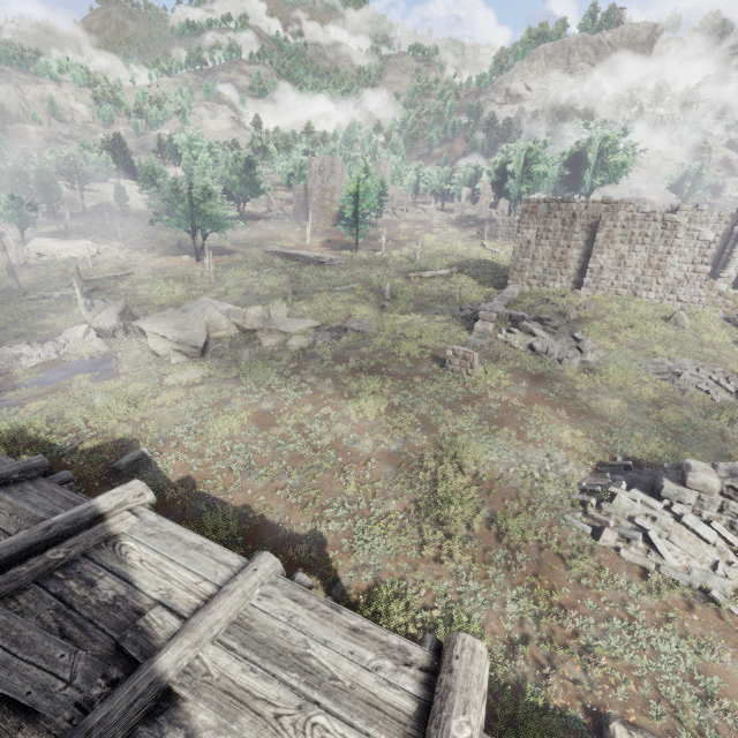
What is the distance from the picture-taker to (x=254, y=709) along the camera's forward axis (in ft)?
8.89

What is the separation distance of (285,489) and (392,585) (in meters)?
4.00

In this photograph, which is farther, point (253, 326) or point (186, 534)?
point (253, 326)

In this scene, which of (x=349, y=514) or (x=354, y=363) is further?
(x=354, y=363)

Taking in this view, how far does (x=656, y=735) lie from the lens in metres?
6.15

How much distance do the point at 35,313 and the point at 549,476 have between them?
119 ft

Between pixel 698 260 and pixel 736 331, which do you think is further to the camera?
pixel 698 260

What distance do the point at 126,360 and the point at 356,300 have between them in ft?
49.5

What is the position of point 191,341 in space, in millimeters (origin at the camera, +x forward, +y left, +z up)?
(19266, 9241, 1415)

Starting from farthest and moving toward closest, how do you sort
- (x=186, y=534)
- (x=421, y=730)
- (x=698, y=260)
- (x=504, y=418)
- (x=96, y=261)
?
(x=96, y=261)
(x=698, y=260)
(x=504, y=418)
(x=186, y=534)
(x=421, y=730)

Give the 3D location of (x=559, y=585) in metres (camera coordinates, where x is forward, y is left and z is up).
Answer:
(8.52, -4.41, -4.99)

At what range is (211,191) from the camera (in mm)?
44000

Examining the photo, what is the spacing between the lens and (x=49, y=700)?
262 centimetres

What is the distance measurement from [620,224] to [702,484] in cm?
2053

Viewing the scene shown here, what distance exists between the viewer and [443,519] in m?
9.83

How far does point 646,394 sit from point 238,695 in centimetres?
1734

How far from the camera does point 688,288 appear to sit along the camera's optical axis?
23500 millimetres

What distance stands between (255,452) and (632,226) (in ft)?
87.3

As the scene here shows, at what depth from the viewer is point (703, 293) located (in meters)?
23.2

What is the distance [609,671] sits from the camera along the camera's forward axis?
273 inches

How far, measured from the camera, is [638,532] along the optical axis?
30.4 ft

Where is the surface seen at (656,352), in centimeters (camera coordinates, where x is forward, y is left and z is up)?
(1834, -1430, 83)

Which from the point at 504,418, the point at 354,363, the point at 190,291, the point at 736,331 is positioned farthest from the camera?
the point at 190,291
